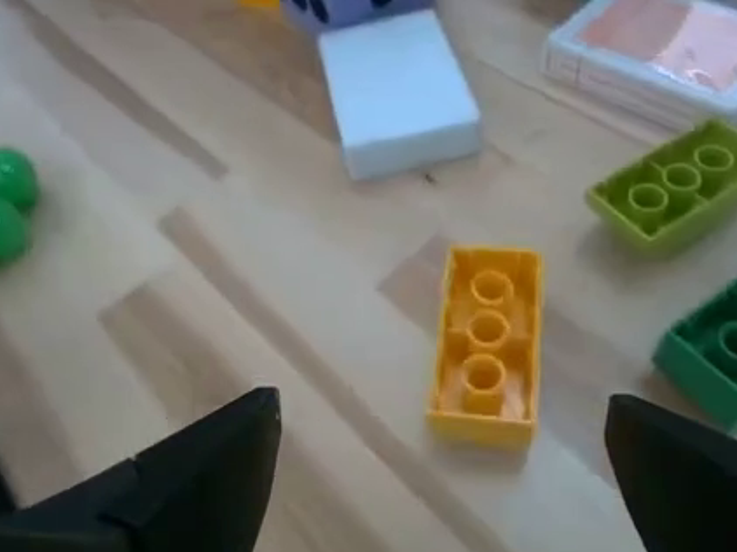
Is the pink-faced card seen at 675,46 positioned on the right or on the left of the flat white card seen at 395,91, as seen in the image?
right

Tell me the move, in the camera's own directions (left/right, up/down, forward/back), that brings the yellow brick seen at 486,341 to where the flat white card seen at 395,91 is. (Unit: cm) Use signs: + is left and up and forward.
+2.9, +10.7, +7.0

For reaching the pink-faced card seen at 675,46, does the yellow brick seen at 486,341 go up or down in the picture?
up

